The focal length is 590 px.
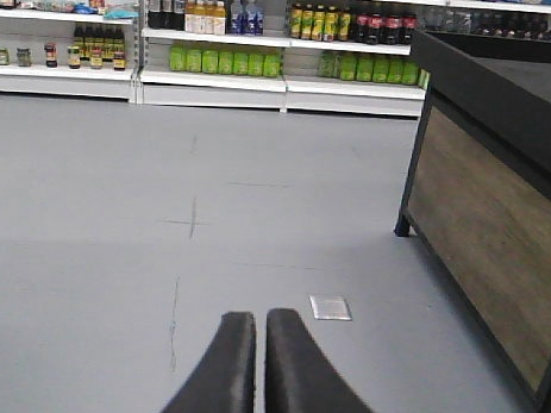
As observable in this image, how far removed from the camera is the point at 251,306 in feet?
5.871

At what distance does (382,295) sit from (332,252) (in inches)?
11.33

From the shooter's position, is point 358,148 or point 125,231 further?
point 358,148

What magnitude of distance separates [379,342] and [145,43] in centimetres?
275.4

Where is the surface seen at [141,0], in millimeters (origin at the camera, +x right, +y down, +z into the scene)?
(-850, -1301, 3713)

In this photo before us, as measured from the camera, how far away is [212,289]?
1849mm

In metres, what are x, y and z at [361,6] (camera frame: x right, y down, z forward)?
(0.542, -1.275, 3.792)

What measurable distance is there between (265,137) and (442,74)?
60.69 inches

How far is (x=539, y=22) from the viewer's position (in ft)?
12.738

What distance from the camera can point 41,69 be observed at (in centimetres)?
352.2

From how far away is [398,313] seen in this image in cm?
182.1

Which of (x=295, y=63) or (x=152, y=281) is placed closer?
(x=152, y=281)

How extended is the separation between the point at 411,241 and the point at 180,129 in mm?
1530

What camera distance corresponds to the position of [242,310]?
5.793ft

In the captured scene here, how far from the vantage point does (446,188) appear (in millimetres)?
1883

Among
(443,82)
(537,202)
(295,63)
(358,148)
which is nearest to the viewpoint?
(537,202)

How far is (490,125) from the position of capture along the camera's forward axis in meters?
1.519

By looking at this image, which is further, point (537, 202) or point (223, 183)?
point (223, 183)

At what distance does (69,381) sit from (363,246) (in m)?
1.165

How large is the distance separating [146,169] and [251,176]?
480 millimetres

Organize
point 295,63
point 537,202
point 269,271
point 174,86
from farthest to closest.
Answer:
point 295,63, point 174,86, point 269,271, point 537,202

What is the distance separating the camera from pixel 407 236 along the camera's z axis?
2.313m

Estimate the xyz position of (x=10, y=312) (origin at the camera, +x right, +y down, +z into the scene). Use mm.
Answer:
(-748, 299, 1648)
